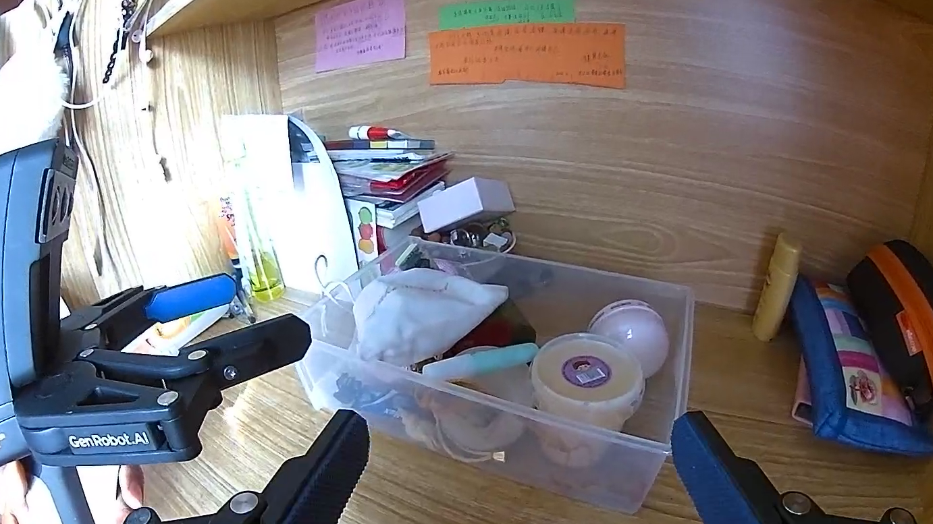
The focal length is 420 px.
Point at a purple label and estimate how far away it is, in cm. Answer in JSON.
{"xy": [582, 371], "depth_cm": 24.3}
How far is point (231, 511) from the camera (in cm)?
6.0
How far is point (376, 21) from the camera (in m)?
0.382
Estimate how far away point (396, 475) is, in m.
0.254
